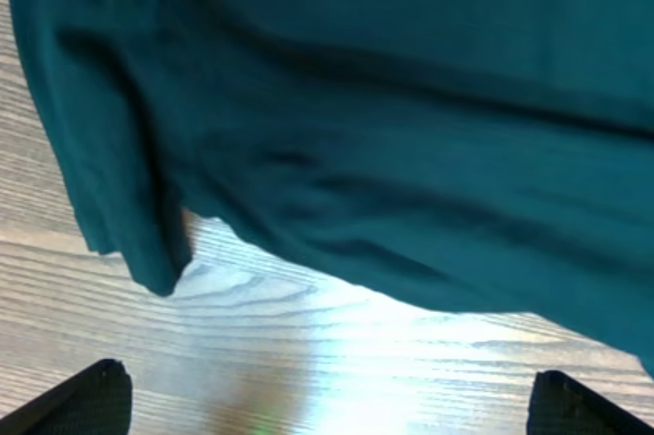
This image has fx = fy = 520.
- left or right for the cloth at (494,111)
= right
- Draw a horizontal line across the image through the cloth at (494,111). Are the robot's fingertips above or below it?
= below
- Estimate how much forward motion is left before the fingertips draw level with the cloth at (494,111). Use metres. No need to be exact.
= 0.15
